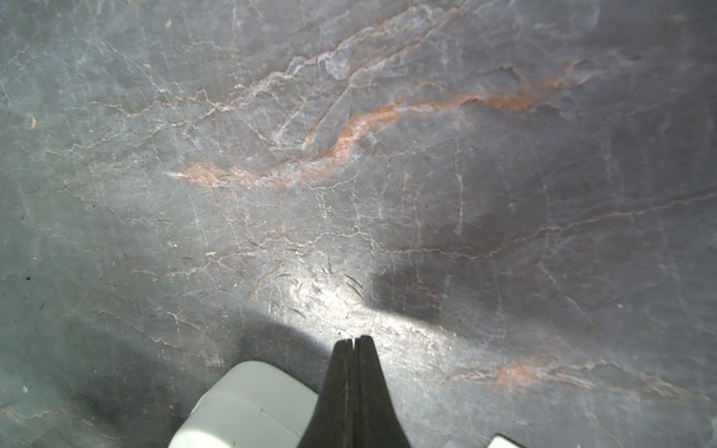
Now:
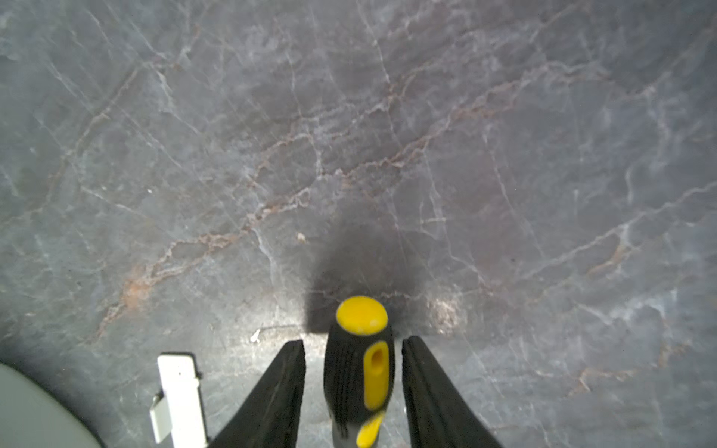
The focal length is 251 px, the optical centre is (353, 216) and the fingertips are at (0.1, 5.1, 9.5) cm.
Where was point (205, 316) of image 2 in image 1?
[580, 435]
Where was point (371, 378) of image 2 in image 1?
out of view
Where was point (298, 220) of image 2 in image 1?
out of view
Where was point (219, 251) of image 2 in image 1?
[653, 396]
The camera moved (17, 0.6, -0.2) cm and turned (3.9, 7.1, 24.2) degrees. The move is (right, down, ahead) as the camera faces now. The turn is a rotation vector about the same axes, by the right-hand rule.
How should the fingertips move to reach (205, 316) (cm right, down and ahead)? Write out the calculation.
Same point in image 1: (580, 435)
Lens distortion: small
Corrected for the turn = (580, 435) rotated by (-3.9, -7.1, -24.2) degrees = (603, 337)
Disparity in x = 603 − 205 = 398 px
Pixels from centre = 603 − 353 = 250 px
Depth = (focal length × move right − pixels from centre × move ahead) / disparity = (251 × 17 − 250 × (-0.2)) / 398 = (4267 − (-50)) / 398 = 4317 / 398 = 10.8 cm
Right of the camera ≈ -6.3 cm
Down from the camera ≈ 4.0 cm
From the fingertips = (right, down, depth) − fingertips = (-6.3, 4.0, 10.8) − (0.1, 5.1, 9.5) = (-6.4, -1.1, 1.3) cm
Is that point where the fingertips would close? no
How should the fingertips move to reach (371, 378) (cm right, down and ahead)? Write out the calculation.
Same point in image 1: out of view, so can't triangulate
Depth ≈ 8.2 cm
Right of the camera ≈ 0.6 cm
Down from the camera ≈ 4.9 cm
From the fingertips = (right, down, depth) − fingertips = (0.6, 4.9, 8.2) − (0.1, 5.1, 9.5) = (0.5, -0.2, -1.3) cm
Is that point where the fingertips would close? yes
